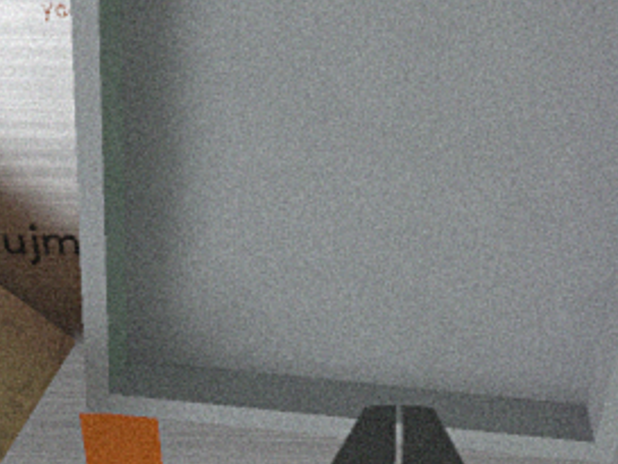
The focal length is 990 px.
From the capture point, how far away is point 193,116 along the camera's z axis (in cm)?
26.1

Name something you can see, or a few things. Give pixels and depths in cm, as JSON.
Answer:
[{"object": "tray", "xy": [395, 44], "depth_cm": 24.6}]

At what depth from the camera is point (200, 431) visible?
0.31 m

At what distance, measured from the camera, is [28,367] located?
0.28 metres

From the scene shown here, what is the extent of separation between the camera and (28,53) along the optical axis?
26.2 cm

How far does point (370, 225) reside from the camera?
26.8 centimetres

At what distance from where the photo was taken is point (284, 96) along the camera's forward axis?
0.838ft
